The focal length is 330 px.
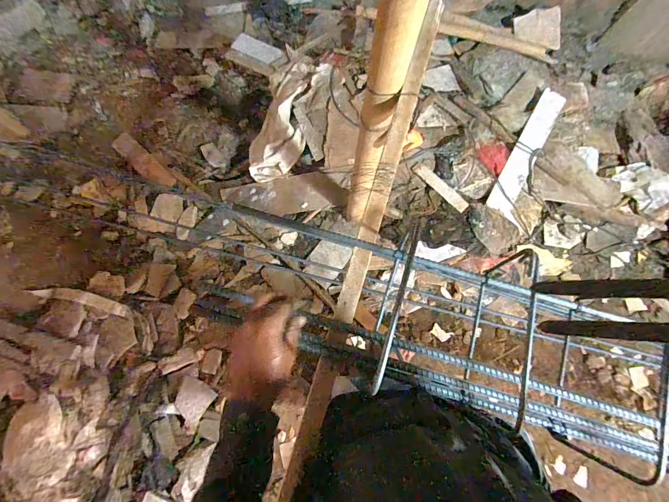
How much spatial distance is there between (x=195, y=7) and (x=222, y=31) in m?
0.190

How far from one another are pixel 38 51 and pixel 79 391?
157.7 centimetres

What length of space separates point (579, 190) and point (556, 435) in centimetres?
129.1

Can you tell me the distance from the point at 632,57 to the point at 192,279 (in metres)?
2.198

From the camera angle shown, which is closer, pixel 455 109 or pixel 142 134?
pixel 455 109

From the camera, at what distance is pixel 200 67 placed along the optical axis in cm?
164.5

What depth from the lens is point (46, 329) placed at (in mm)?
1308

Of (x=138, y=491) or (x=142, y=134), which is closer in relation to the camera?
(x=138, y=491)

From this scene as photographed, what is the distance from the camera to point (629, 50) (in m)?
1.497

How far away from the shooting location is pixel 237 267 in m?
1.463

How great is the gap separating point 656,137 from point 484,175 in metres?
0.803

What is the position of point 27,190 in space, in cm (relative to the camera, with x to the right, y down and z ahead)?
(-129.5, -25.7, 140.5)

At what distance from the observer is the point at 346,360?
0.524 metres

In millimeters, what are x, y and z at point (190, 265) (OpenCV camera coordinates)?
(-633, 65, 1460)

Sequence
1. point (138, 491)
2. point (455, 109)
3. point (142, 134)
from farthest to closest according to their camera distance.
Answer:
point (142, 134)
point (455, 109)
point (138, 491)

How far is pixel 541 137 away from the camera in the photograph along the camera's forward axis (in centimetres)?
140.0

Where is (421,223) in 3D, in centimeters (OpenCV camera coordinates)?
(35.4, -11.4, 135.5)

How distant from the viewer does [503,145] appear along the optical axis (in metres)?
1.390

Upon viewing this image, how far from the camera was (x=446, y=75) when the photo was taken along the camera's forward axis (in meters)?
1.475

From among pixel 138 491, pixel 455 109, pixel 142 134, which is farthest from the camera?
pixel 142 134

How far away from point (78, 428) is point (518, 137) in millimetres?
2066

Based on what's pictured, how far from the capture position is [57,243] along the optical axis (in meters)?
1.406

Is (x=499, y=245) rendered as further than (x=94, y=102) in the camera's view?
No
